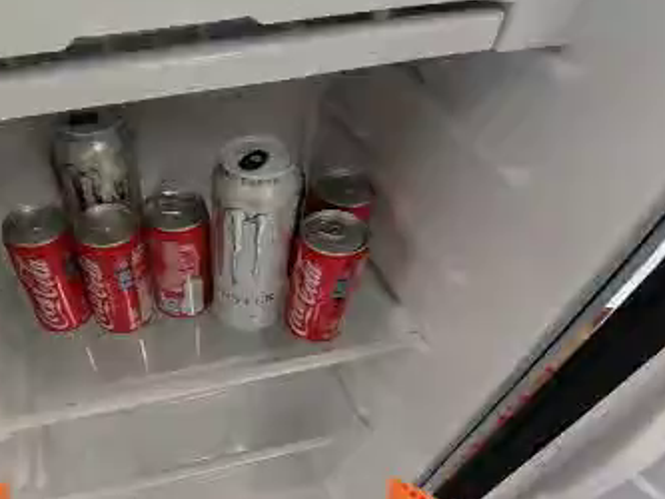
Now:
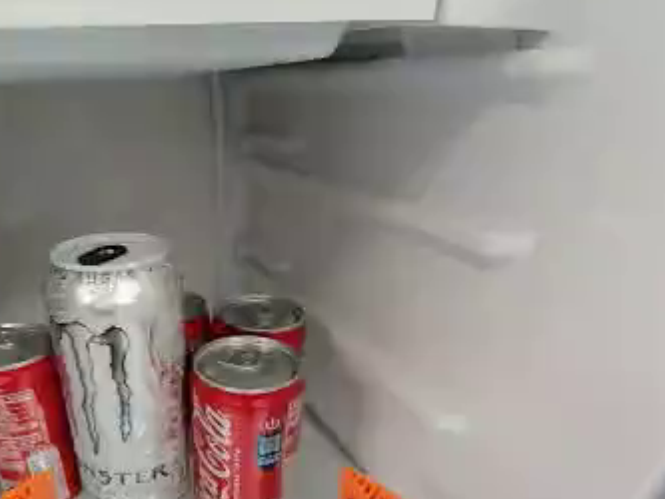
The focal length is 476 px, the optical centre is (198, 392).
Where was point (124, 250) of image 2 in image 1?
[267, 156]
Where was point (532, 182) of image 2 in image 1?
[535, 141]
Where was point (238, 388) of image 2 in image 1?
[329, 251]
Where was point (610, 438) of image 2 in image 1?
[533, 299]
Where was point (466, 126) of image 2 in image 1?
[510, 86]
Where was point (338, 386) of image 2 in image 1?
[390, 239]
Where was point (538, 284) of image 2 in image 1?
[522, 205]
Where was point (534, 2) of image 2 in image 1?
[560, 33]
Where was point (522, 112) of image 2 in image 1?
[541, 94]
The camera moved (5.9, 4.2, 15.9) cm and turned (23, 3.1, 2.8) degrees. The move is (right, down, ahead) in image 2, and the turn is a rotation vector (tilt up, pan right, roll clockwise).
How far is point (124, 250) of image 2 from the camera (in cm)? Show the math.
In image 1: (267, 156)
Lens distortion: small
Corrected for the turn = (267, 156) rotated by (-23, -3.1, -2.8) degrees = (229, 363)
Shift in y = 363 - 250 = 113 px
Pixels from centre = 363 - 392 = -29 px
Depth = (focal length × move down - pixels from centre × move ahead) / shift = (476 × 4.2 - (-29) × 15.9) / 113 = (1999.2 - (-461.1)) / 113 = 2460.3 / 113 = 21.8 cm
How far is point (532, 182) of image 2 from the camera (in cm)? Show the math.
In image 1: (535, 141)
Lens distortion: small
Corrected for the turn = (535, 141) rotated by (-23, -3.1, -2.8) degrees = (456, 343)
Shift in y = 343 - 182 = 161 px
Pixels from centre = 343 - 392 = -49 px
Depth = (focal length × move down - pixels from centre × move ahead) / shift = (476 × 4.2 - (-49) × 15.9) / 161 = (1999.2 - (-779.1)) / 161 = 2778.3 / 161 = 17.3 cm
